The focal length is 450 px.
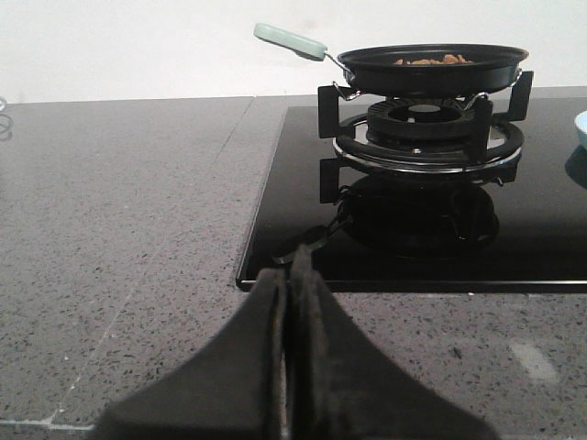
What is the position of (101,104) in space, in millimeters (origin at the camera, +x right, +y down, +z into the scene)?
(-304, -151, 714)

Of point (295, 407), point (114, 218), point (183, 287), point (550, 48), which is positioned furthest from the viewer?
point (550, 48)

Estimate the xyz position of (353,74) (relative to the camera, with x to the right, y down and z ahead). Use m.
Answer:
(0.052, -0.109, 0.395)

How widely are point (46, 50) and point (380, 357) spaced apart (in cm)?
78.8

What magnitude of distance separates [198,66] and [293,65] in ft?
0.484

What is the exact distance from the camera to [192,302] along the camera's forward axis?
0.802 feet

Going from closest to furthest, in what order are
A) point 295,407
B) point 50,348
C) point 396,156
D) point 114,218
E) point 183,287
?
point 295,407
point 50,348
point 183,287
point 114,218
point 396,156

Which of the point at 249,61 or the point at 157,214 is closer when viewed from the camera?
the point at 157,214

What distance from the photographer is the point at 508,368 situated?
0.194m

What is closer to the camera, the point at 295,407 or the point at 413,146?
the point at 295,407

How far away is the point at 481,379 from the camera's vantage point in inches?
7.45

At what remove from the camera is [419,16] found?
0.656 metres

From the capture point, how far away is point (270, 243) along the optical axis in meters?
0.293

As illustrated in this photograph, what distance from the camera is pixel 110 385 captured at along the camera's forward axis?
0.639ft

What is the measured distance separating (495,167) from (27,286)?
1.169 feet

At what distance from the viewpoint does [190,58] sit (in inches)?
27.50

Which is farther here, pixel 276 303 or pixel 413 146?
pixel 413 146

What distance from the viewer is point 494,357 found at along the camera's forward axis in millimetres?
200

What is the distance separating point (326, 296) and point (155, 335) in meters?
0.150

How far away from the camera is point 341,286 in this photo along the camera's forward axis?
0.251 meters

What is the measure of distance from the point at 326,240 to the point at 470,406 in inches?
5.35

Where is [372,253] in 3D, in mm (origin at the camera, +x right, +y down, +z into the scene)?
(48, 33, 276)

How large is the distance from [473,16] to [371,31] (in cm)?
14.5
